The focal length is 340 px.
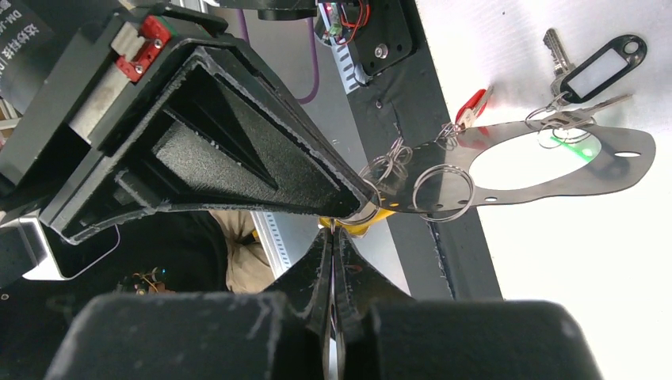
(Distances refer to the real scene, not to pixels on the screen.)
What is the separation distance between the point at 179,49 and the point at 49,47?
60mm

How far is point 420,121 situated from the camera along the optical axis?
1.106 feet

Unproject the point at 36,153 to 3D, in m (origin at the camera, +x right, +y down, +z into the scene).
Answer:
(-0.104, -0.014, 0.117)

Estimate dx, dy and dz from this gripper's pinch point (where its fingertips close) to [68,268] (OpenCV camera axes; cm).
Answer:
(-13.8, 2.2, 2.6)

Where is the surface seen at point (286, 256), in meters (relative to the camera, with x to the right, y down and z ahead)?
(-0.104, 0.132, 0.708)

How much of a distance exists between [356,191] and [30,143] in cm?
11.6

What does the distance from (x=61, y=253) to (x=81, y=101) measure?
10.3 cm

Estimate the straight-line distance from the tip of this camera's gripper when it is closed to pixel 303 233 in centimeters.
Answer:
47.2

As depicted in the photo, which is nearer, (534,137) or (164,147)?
(164,147)

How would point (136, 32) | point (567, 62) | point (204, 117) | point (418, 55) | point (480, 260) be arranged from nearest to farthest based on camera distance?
point (136, 32) < point (204, 117) < point (567, 62) < point (418, 55) < point (480, 260)

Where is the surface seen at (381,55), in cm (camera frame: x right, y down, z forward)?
(4.4, -13.5, 33.5)

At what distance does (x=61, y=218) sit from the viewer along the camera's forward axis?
13.5 cm

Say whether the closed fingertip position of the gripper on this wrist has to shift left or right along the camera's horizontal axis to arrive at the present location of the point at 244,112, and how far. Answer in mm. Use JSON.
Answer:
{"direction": "left", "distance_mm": 32}

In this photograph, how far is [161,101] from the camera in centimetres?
11.5

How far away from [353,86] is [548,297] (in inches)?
11.30

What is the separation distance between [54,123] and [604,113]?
11.54 inches

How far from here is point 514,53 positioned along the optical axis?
0.25 metres

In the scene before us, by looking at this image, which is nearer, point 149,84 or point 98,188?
point 149,84

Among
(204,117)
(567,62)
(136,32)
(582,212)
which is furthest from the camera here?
(582,212)

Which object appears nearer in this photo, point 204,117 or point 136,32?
point 136,32

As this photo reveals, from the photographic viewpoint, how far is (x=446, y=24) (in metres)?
0.28

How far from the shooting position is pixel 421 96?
1.076ft

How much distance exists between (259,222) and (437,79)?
1.792ft

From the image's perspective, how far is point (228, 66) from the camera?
115 millimetres

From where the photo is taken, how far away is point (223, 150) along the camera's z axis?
131mm

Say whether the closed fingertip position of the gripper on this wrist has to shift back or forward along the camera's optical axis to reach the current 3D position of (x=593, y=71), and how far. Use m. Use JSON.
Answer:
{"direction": "forward", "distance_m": 0.069}

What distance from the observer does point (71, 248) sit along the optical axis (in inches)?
6.95
